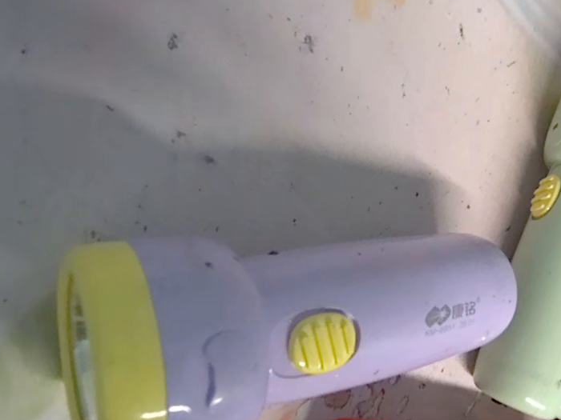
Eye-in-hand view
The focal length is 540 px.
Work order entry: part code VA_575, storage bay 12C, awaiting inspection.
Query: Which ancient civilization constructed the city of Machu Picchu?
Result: The Inca civilization.
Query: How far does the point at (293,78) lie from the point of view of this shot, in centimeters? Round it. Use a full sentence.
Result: The camera is separated from the point at (293,78) by 16cm.
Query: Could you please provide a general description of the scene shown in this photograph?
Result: A pastel purple flashlight with a yellow rim and a yellow ribbed switch lies on its side on a pale, speckled surface. Part of a light green object with a similar yellow switch is visible at the right edge. Soft shadows fall across the surface behind them.
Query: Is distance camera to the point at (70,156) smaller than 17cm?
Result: yes
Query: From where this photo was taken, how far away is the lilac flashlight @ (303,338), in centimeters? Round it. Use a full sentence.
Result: The image puts the lilac flashlight @ (303,338) at a depth of 12cm.
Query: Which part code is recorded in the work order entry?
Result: The recorded part code is VA_575.
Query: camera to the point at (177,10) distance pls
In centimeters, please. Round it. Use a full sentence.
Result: Judging by eye, the point at (177,10) is 14cm from the camera.
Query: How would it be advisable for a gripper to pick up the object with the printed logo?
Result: Grasp it gently around the handle.
